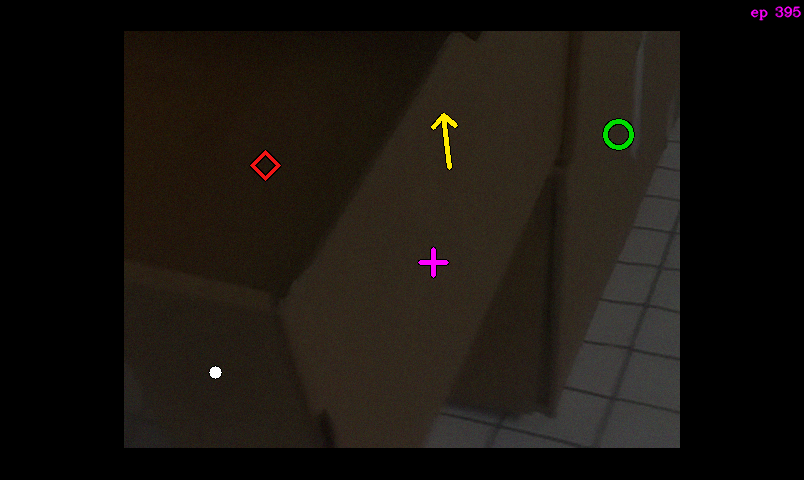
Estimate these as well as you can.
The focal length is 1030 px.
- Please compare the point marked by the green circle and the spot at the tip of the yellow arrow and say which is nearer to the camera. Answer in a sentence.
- The nearer to the camera, of the point marked by the green circle and the spot at the tip of the yellow arrow, is the spot at the tip of the yellow arrow.
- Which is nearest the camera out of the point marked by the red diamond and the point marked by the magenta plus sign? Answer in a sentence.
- Comparing how far the point marked by the red diamond and the point marked by the magenta plus sign are from the camera, the nearer is the point marked by the magenta plus sign.
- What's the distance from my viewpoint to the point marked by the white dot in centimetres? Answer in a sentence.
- Relative to the camera, the point marked by the white dot sits at a depth of 25.0 cm.
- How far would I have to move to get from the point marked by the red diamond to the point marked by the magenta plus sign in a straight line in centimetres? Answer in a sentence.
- As the crow flies, the point marked by the red diamond to the point marked by the magenta plus sign is 16.4 cm.
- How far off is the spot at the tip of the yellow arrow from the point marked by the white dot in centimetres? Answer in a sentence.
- Measured point to point, the point marked by the white dot and the spot at the tip of the yellow arrow are 9.2 cm apart.
